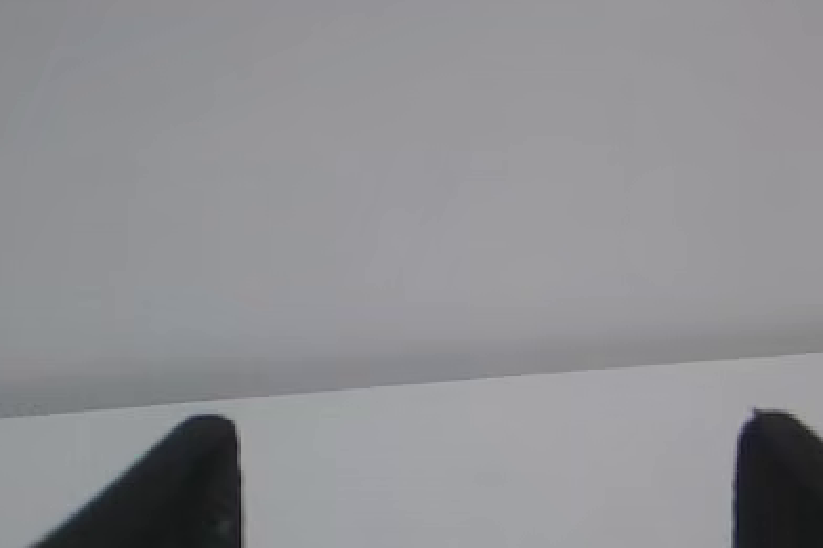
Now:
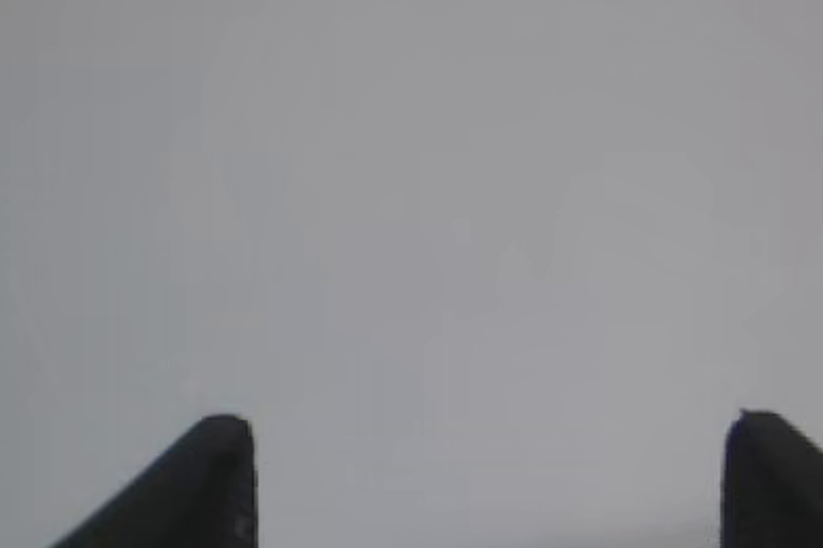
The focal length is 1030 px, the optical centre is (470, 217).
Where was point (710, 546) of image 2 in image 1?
[612, 362]
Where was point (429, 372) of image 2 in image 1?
[272, 85]
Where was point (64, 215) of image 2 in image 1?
out of view
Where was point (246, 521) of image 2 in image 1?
on the gripper
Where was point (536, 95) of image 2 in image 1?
out of view
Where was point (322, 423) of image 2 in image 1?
[116, 144]
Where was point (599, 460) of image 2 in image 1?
[488, 235]
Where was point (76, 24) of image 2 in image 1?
out of view
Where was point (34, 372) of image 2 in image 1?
out of view
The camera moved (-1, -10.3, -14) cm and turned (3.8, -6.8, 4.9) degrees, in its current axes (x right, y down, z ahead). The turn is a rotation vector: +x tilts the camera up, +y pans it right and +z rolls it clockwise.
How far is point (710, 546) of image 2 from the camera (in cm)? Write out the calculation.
Same point in image 1: (612, 362)
Lens distortion: small
Corrected for the turn = (612, 362) rotated by (-3.8, 6.8, -4.9) degrees = (757, 418)
Shift in y = 418 - 546 = -128 px
Pixels from centre = 418 - 217 = 201 px
Depth = (focal length × move down - pixels from centre × move ahead) / shift = (1030 × (-10.3) - 201 × (-14)) / (-128) = (-10609 - (-2814)) / (-128) = -7795 / (-128) = 60.9 cm
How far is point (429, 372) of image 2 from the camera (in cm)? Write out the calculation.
Same point in image 1: (272, 85)
Lens distortion: small
Corrected for the turn = (272, 85) rotated by (-3.8, 6.8, -4.9) degrees = (390, 167)
Shift in y = 167 - 372 = -205 px
Pixels from centre = 167 - 217 = -50 px
Depth = (focal length × move down - pixels from centre × move ahead) / shift = (1030 × (-10.3) - (-50) × (-14)) / (-205) = (-10609 - 700) / (-205) = -11309 / (-205) = 55.2 cm
